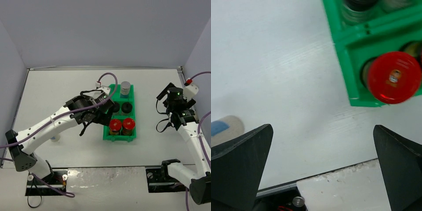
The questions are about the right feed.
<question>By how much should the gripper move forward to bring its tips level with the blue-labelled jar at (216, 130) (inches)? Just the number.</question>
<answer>3</answer>
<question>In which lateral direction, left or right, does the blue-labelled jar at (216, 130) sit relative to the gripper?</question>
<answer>left</answer>
